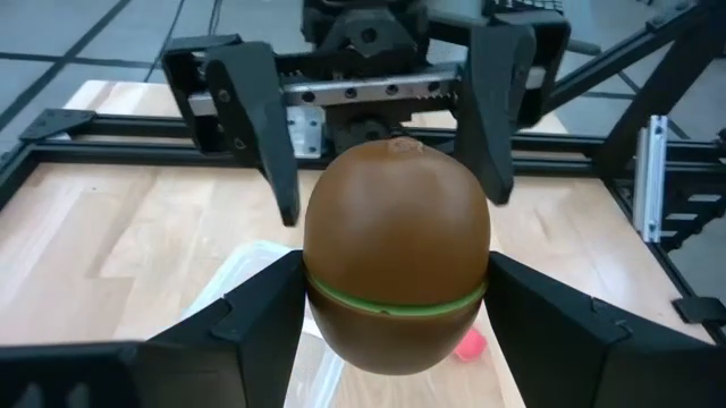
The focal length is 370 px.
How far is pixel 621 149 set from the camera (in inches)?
18.59

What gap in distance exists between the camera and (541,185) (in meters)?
0.49

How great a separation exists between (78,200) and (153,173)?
0.08 m

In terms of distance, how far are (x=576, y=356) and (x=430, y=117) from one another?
1.773 ft

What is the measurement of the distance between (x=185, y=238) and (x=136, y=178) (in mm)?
118

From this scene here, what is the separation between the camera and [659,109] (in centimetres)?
42.7

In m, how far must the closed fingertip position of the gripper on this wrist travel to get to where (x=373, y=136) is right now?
0.10

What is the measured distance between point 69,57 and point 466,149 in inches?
100.87

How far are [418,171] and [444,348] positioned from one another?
46 millimetres

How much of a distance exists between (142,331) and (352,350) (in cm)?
29.9

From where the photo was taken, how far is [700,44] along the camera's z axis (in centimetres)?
36.7

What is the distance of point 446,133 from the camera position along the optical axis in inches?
20.51

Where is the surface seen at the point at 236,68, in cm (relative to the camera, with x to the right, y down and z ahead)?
(-5.3, -5.7, 14.8)

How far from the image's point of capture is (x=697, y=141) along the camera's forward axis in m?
0.56

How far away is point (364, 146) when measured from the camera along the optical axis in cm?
9.4

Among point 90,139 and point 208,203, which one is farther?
point 90,139

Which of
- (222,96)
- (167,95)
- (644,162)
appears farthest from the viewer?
(167,95)

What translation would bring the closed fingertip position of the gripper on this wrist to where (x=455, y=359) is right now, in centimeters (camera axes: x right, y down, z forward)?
(6.9, 11.5, 21.3)

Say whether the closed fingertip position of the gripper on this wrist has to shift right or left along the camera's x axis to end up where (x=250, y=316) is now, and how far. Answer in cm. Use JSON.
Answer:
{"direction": "left", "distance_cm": 3.1}

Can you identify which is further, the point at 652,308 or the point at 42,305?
the point at 652,308

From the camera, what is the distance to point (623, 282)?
15.58 inches

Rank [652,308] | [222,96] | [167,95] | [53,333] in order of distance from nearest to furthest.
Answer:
1. [222,96]
2. [53,333]
3. [652,308]
4. [167,95]

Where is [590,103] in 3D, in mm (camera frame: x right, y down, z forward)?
(1148, -532, 1860)

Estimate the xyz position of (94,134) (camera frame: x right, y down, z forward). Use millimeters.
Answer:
(-347, -94, 465)

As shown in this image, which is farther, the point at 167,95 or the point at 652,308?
the point at 167,95

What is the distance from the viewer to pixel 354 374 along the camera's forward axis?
0.31 meters

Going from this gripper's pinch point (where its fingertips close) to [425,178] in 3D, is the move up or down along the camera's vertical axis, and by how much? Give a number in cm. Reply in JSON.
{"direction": "up", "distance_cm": 2.6}
